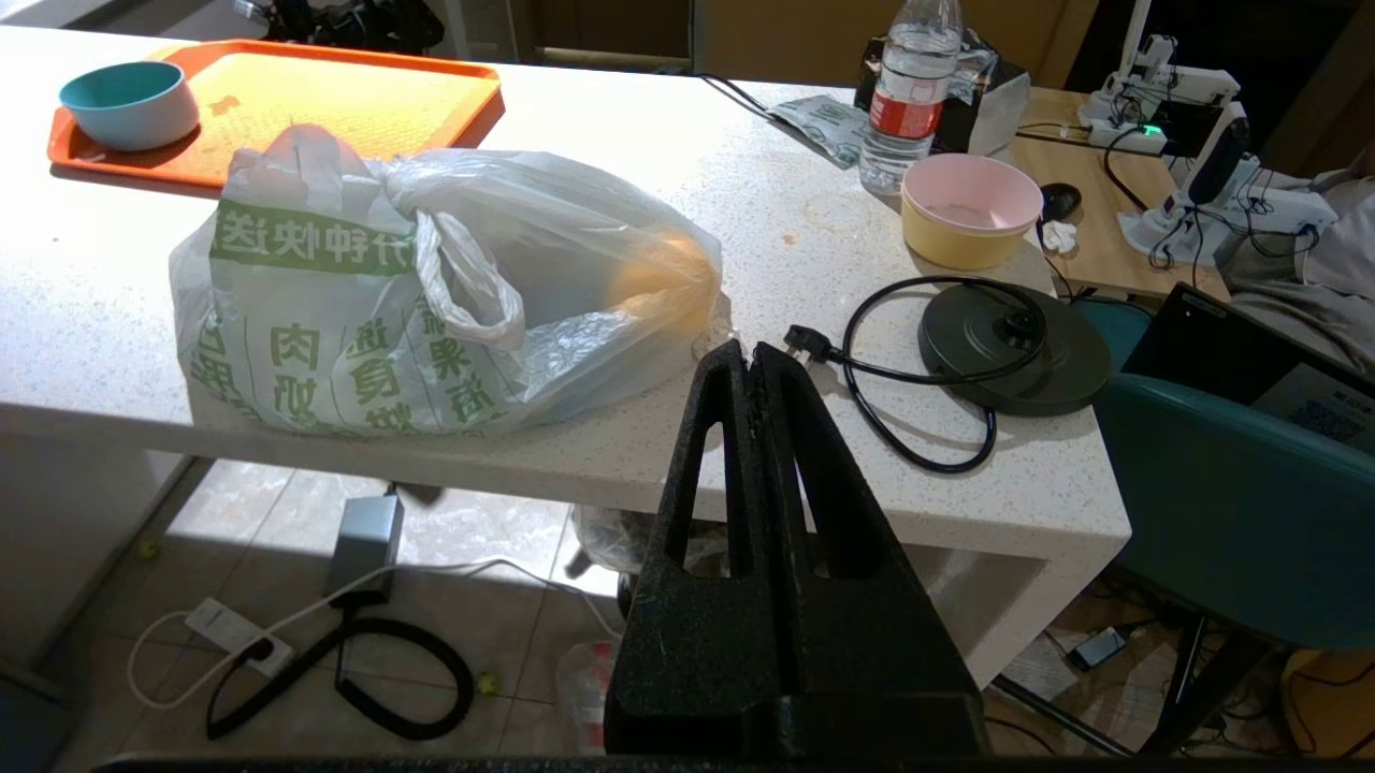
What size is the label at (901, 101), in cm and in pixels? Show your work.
True size: about 6.3 cm
Edges: (873, 95), (940, 110)
Size in pixels = sqrt((940 - 873)^2 + (110 - 95)^2) = 69 px
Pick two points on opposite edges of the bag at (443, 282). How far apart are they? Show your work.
True size: about 17.9 cm
Edges: (426, 432), (459, 149)
Size in pixels = sqrt((459 - 426)^2 + (432 - 149)^2) = 285 px
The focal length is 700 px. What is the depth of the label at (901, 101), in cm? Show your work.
Distance = focal length * true size / size in pixels = 700 * 6.3 / 69 = 63.9 cm
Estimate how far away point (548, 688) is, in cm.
111.0
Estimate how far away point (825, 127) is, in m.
0.779
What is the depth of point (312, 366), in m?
0.394
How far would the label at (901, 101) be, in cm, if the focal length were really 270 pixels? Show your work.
Distance = focal length * true size / size in pixels = 270 * 6.3 / 69 = 24.7 cm
